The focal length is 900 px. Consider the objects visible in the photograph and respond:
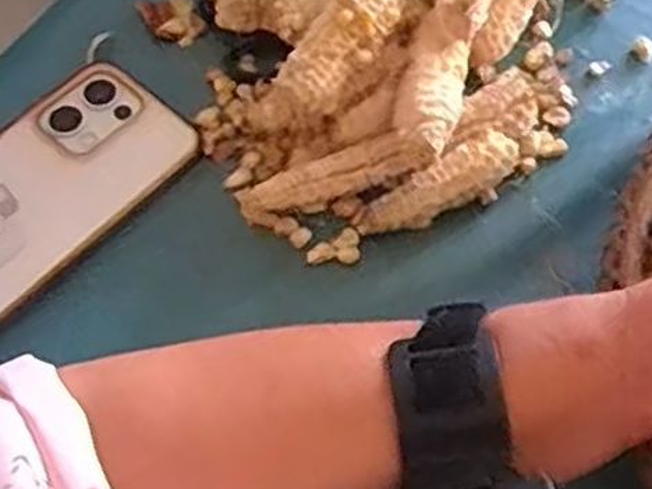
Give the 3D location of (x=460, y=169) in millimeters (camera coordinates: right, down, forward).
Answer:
(61, -34, 407)

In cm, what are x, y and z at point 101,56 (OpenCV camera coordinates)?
(-11.4, -9.5, 45.5)

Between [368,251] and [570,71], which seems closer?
[368,251]

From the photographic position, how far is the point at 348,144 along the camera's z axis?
0.419 m

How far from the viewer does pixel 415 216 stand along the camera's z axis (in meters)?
0.411

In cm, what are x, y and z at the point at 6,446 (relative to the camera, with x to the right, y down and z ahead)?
(-9.6, 6.0, 27.3)

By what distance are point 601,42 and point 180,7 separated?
0.223m

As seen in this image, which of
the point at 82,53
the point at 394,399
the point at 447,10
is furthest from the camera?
the point at 82,53

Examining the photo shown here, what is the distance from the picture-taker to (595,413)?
0.296 m

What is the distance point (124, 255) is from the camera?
0.409 m

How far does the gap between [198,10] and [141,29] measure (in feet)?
0.102

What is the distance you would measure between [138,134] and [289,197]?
82 mm

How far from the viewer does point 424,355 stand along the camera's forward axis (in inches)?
11.71

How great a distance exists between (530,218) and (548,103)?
0.221 feet

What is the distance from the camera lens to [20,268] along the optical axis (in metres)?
0.399

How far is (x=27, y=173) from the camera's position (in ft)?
1.376

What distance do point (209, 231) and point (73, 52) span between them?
0.122 metres

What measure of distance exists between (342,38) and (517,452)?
0.197 meters

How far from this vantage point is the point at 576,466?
0.306 metres

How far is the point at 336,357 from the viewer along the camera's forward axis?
30.8 cm

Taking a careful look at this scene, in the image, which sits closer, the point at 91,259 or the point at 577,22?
the point at 91,259

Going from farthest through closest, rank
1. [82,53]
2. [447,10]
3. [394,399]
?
[82,53] > [447,10] > [394,399]
